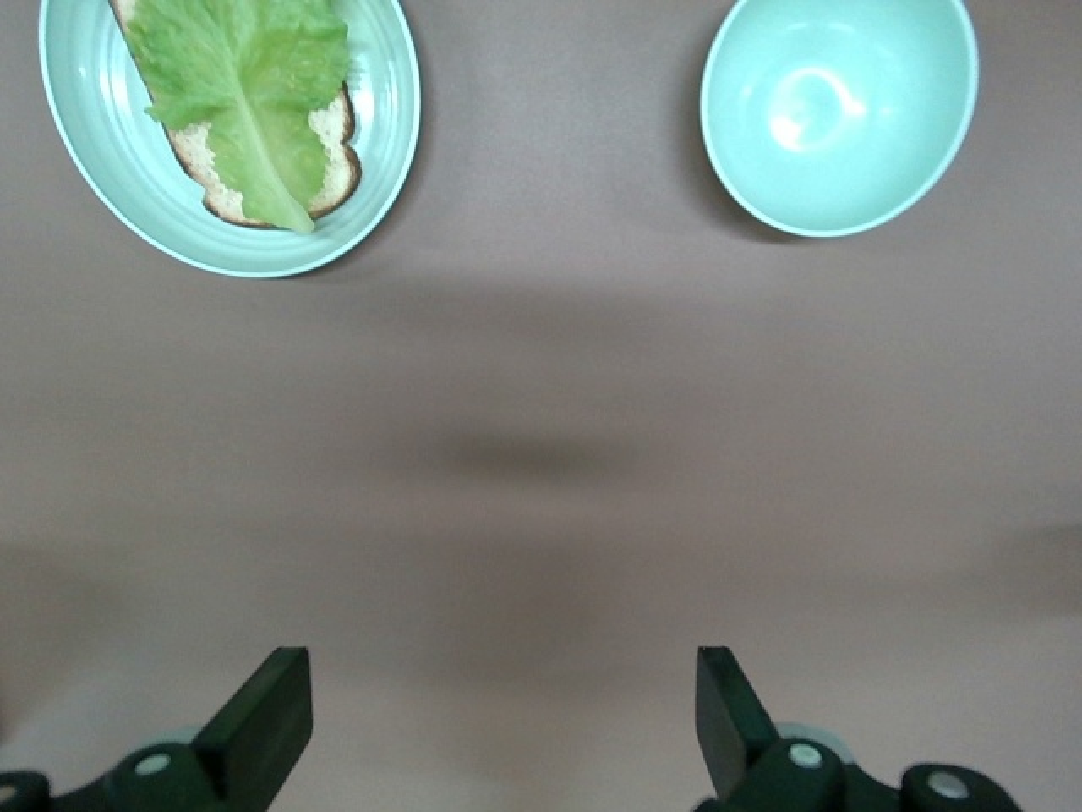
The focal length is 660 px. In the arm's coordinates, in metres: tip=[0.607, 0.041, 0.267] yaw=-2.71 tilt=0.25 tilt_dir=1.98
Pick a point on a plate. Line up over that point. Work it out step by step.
Plate: at (76, 153)
Where the gripper would land: (532, 372)
Gap right in the picture ~ -0.243 m
Gap up in the picture ~ 0.134 m
Picture right, in the arm's axes = (cos(yaw), sin(yaw)) = (cos(-2.71), sin(-2.71)) = (-0.908, -0.418)
Picture up, in the arm's axes = (-sin(yaw), cos(yaw)) = (0.418, -0.908)
Move = gap right * picture right + gap up * picture up = -0.243 * (-0.908, -0.418) + 0.134 * (0.418, -0.908) = (0.277, -0.020) m
Target = tip + move = (0.607, 0.041) + (0.277, -0.020) = (0.884, 0.021) m
Length of the move = sqrt(0.277**2 + (-0.020)**2) = 0.278 m
Lined up to begin with (within 0.02 m)? 0.278 >= 0.02, so no
